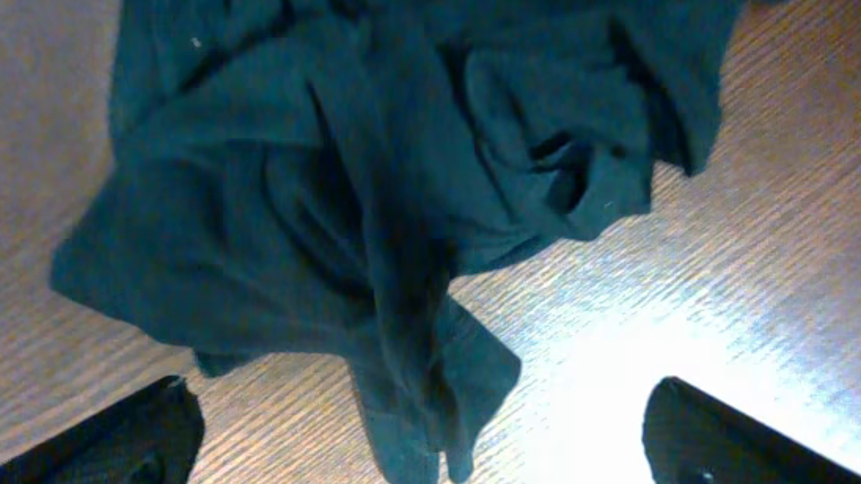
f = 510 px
Operator: fingertips—the garment at x=404, y=104 distance?
Robot: 7.6 cm.
